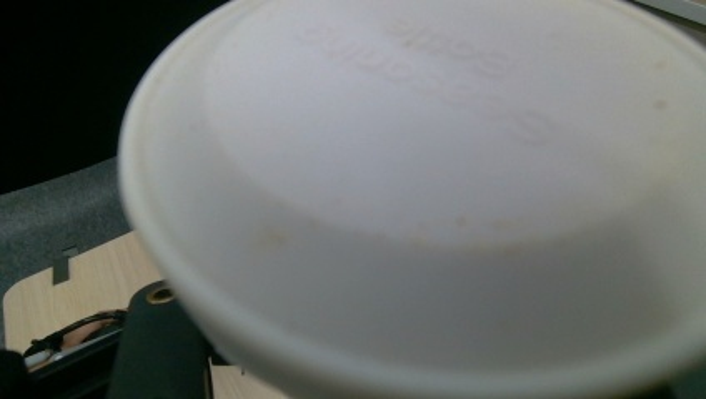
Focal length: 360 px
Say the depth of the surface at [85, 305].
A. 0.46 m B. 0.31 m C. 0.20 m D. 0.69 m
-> A
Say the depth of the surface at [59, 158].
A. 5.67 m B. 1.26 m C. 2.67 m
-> B
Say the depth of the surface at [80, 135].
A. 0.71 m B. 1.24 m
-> B
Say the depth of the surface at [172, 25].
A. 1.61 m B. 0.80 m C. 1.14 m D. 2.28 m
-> C
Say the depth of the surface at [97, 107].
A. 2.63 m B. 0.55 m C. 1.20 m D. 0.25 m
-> C
